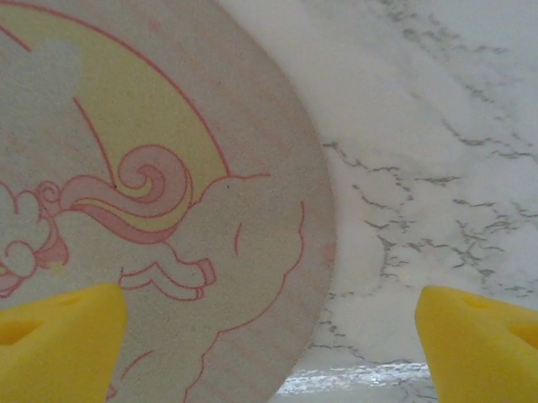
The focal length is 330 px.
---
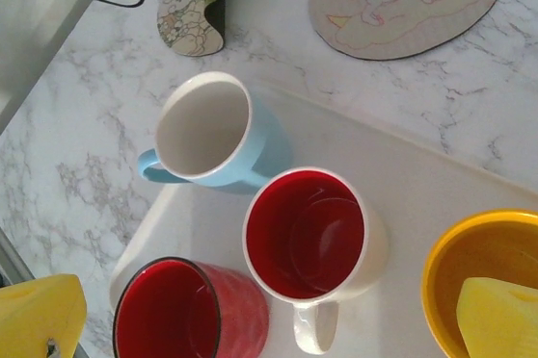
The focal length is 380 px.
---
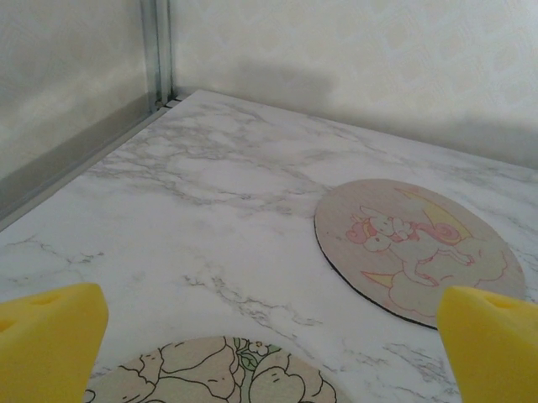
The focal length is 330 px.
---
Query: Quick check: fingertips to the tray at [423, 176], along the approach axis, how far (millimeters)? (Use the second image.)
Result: It's 189 mm.
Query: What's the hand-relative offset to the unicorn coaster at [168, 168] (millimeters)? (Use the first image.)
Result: Shift 32 mm left, 31 mm up and 25 mm forward.
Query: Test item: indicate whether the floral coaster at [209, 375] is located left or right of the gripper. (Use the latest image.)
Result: For the floral coaster at [209, 375], it's left.
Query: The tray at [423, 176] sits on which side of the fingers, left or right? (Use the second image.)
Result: Right, I think.
